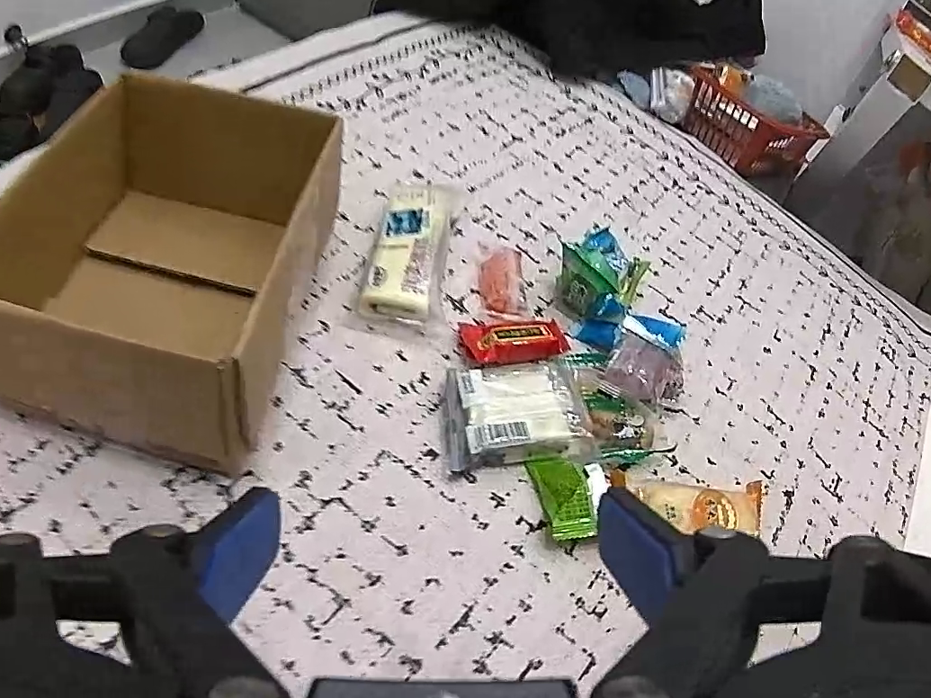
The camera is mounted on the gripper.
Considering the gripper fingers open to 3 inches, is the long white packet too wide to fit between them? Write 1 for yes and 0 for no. 0
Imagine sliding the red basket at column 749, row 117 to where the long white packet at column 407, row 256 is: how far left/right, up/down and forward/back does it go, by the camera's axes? Left: 14.3 inches, down: 7.6 inches and back: 9.2 inches.
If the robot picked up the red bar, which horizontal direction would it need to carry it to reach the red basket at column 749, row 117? Right.
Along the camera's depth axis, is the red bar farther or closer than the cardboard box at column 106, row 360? Farther.
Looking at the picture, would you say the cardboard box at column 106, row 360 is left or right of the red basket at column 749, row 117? Left.
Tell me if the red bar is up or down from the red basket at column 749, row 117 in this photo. Down.
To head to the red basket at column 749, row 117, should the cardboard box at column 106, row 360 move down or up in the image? Up.
